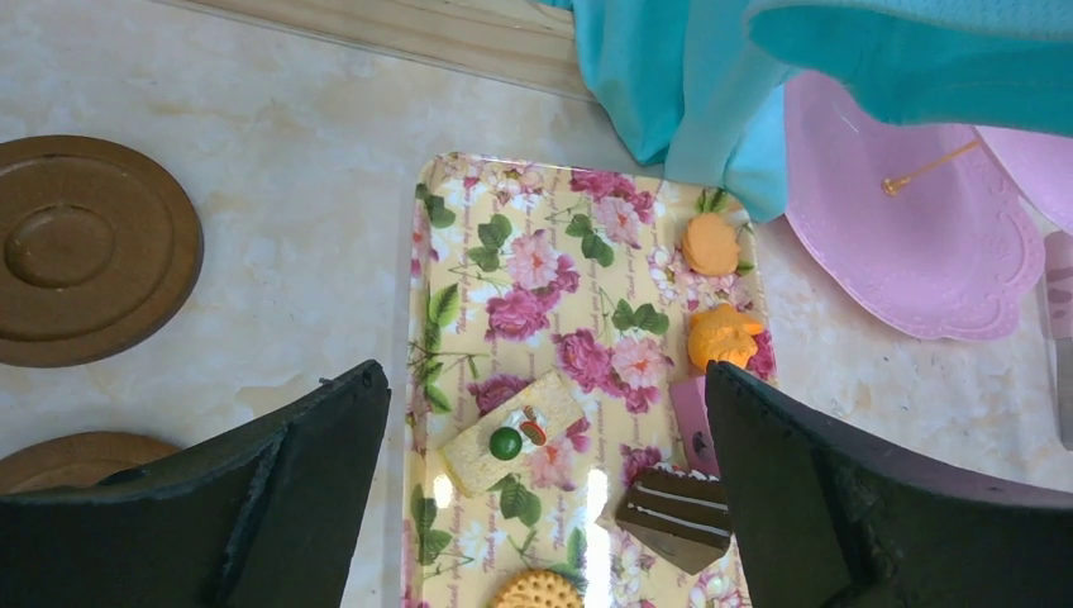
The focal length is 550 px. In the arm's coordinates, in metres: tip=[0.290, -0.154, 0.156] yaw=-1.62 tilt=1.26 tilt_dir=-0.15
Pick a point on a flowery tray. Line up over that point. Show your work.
Flowery tray: pixel (557, 285)
Where the gripper would land: (474, 431)
Gap right in the image ≈ 0.049 m
Gap up in the image ≈ 0.088 m
Image right, in the arm's axes = (cos(yaw), sin(yaw)) = (cos(-1.62), sin(-1.62)) = (-0.049, -0.999)
Image up, in the arm's axes = (-sin(yaw), cos(yaw)) = (0.999, -0.049)
Move = gap right * image right + gap up * image up = 0.049 * (-0.049, -0.999) + 0.088 * (0.999, -0.049) = (0.086, -0.053) m
Goal = tip + move = (0.290, -0.154) + (0.086, -0.053) = (0.376, -0.207) m
Distance to move = sqrt(0.086^2 + (-0.053)^2) = 0.101 m
Lined up before the move (within 0.02 m)? 0.101 >= 0.02, so no
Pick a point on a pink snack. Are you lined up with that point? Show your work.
Pink snack: pixel (687, 392)
Where the gripper would land: (474, 431)
Gap right in the image ≈ 0.119 m
Gap up in the image ≈ 0.028 m
Image right, in the arm's axes = (cos(yaw), sin(yaw)) = (cos(-1.62), sin(-1.62)) = (-0.049, -0.999)
Image up, in the arm's axes = (-sin(yaw), cos(yaw)) = (0.999, -0.049)
Move = gap right * image right + gap up * image up = 0.119 * (-0.049, -0.999) + 0.028 * (0.999, -0.049) = (0.022, -0.120) m
Goal = tip + move = (0.290, -0.154) + (0.022, -0.120) = (0.312, -0.274) m
Distance to move = sqrt(0.022^2 + (-0.120)^2) = 0.122 m
Lined up (within 0.02 m)? 0.122 >= 0.02, so no
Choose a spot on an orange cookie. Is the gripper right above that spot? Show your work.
Orange cookie: pixel (709, 240)
Where the gripper would land: (474, 431)
Gap right in the image ≈ 0.141 m
Gap up in the image ≈ 0.123 m
Image right, in the arm's axes = (cos(yaw), sin(yaw)) = (cos(-1.62), sin(-1.62)) = (-0.049, -0.999)
Image up, in the arm's axes = (-sin(yaw), cos(yaw)) = (0.999, -0.049)
Move = gap right * image right + gap up * image up = 0.141 * (-0.049, -0.999) + 0.123 * (0.999, -0.049) = (0.116, -0.147) m
Goal = tip + move = (0.290, -0.154) + (0.116, -0.147) = (0.406, -0.301) m
Distance to move = sqrt(0.116^2 + (-0.147)^2) = 0.187 m
Lined up (within 0.02 m)? 0.187 >= 0.02, so no
